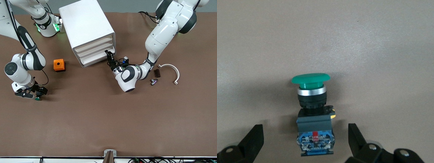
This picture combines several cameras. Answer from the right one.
<question>In the wrist-mounted camera's picture, how far above or below the tool's aim does the button at (x=311, y=106) appear?
A: 31 mm up
B: 31 mm down</question>
<answer>A: 31 mm up</answer>
<question>What's the depth of the button at (x=311, y=106) in this frame?
A: 65 mm
B: 45 mm
C: 138 mm
D: 95 mm</question>
<answer>C: 138 mm</answer>
<question>How much left-right adjustment before the fingers are lined up with the button at (x=311, y=106)?</question>
<answer>7 mm right.</answer>
